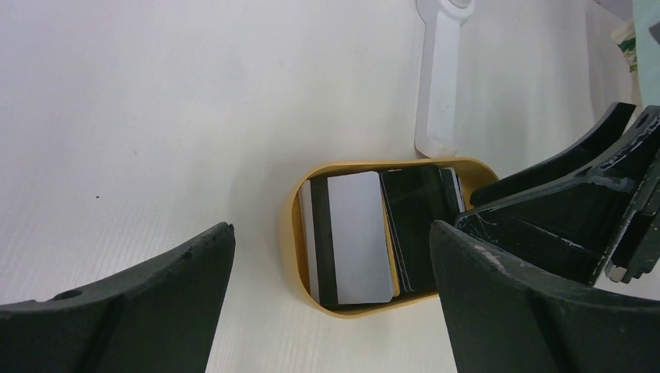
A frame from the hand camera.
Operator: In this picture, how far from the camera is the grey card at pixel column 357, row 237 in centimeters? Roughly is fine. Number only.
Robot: 23
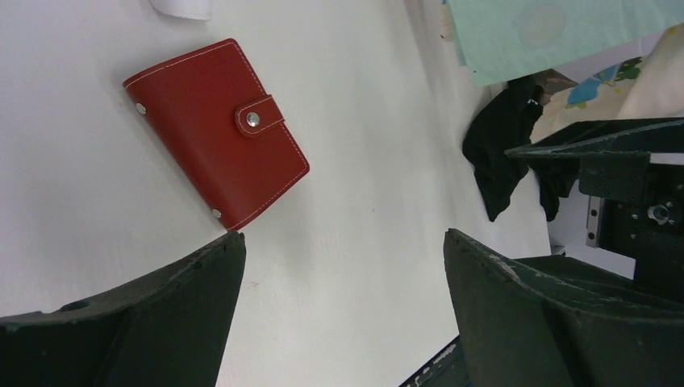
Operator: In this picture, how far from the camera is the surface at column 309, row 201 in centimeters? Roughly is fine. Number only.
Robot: 28
